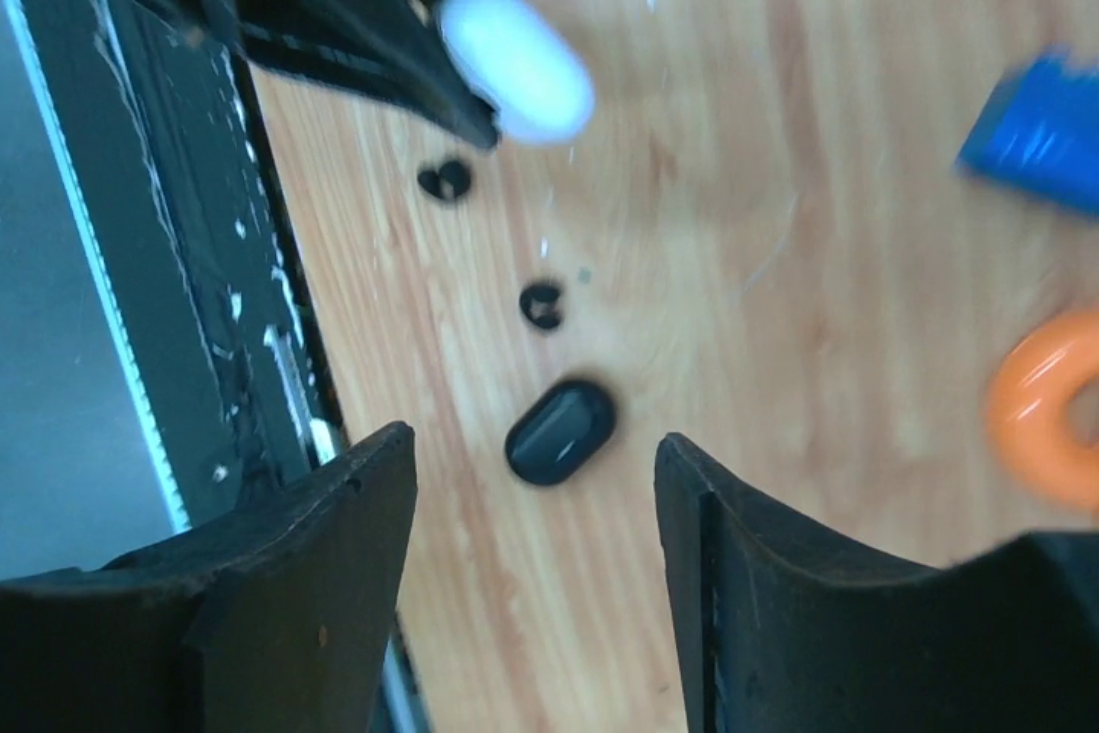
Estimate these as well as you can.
Q: Can you estimate how long the small dark charging case at pixel (564, 428) is (mm)? Tell me briefly.
A: Probably 62 mm.
Q: the small dark charging case at pixel (564, 428), width
(in mm) Tell me briefly.
A: It measures about 37 mm.
